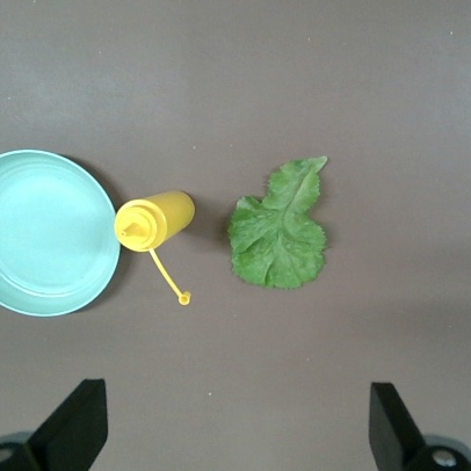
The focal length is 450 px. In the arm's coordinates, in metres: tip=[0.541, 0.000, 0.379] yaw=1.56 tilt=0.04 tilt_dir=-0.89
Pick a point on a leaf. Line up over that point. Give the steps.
Leaf: at (280, 229)
Spot straight below the gripper: (269, 235)
Offset right in the image ≈ 0.013 m
Offset up in the image ≈ 0.007 m
Image right, in the arm's axes = (cos(yaw), sin(yaw)) = (cos(1.56), sin(1.56)) = (0.011, 1.000)
Image up, in the arm's axes = (-sin(yaw), cos(yaw)) = (-1.000, 0.011)
Move = offset right × image right + offset up × image up = 0.013 × (0.011, 1.000) + 0.007 × (-1.000, 0.011) = (-0.007, 0.013) m
Goal = tip + move = (0.541, 0.000) + (-0.007, 0.013) = (0.534, 0.013) m
Length of the move = √((-0.007)² + 0.013²) = 0.015 m
Lined up before the move (within 0.02 m)? 0.015 < 0.02, so yes
